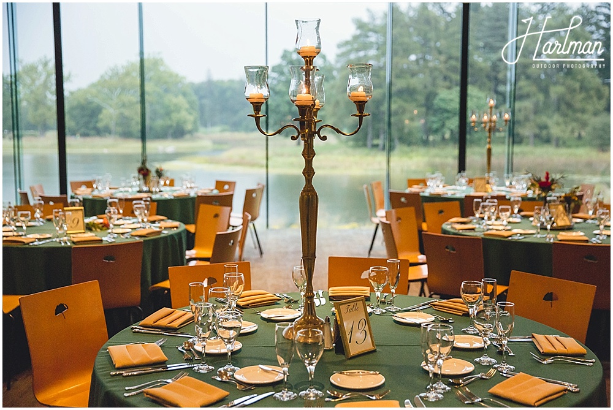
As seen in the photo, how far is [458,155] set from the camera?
991 centimetres

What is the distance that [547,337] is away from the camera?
2295 mm

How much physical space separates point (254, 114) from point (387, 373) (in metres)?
1.16

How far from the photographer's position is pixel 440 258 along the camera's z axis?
4.21 meters

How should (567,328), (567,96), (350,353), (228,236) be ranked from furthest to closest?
(567,96), (228,236), (567,328), (350,353)

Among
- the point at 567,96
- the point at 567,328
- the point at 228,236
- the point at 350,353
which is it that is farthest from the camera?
the point at 567,96

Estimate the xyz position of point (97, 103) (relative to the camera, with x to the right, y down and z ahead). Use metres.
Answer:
(-3.48, -1.68, 9.95)

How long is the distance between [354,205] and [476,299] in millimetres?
8258

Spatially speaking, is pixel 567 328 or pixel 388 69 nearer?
pixel 567 328

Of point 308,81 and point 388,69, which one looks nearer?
point 308,81

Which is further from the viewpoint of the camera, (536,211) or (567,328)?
(536,211)

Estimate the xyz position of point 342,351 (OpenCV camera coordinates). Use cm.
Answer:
(13, 54, 221)

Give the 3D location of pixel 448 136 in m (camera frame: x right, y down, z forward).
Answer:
(2.40, -1.16, 10.11)

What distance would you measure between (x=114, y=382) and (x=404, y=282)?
6.25 feet

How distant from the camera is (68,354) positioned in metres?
2.69

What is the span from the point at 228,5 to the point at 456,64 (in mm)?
3935

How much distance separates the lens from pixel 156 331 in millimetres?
2438

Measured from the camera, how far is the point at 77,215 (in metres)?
4.81

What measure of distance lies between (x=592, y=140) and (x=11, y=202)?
955cm

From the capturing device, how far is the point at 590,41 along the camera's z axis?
9.55 m

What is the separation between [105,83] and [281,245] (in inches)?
159

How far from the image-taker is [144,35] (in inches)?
384

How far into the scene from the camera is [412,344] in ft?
7.57
